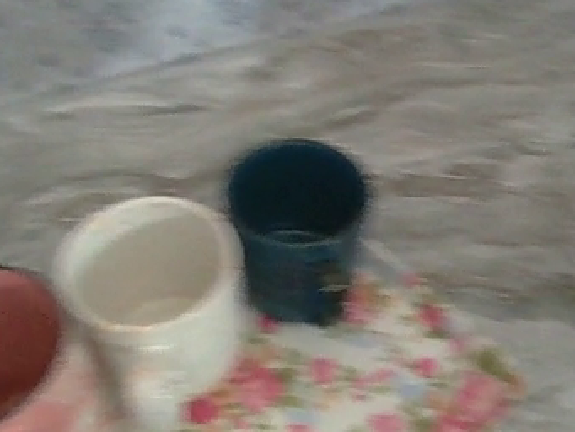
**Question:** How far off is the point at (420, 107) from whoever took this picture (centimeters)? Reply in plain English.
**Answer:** The distance from the camera to the point at (420, 107) is 59.0cm.

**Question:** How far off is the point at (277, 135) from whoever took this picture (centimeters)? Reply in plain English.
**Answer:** The distance from the camera to the point at (277, 135) is 56.2cm.

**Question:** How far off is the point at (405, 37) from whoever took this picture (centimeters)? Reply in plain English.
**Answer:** The distance from the camera to the point at (405, 37) is 66.2cm.

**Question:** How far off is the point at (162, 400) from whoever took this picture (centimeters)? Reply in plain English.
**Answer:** The distance from the camera to the point at (162, 400) is 31.4cm.

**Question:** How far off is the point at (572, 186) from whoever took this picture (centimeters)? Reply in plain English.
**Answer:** The distance from the camera to the point at (572, 186) is 52.3cm.

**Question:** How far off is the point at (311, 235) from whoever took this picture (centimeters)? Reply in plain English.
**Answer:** The distance from the camera to the point at (311, 235) is 46.1cm.

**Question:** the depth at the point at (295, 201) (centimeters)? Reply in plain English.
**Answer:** The point at (295, 201) appears at a camera distance of 44.2cm.

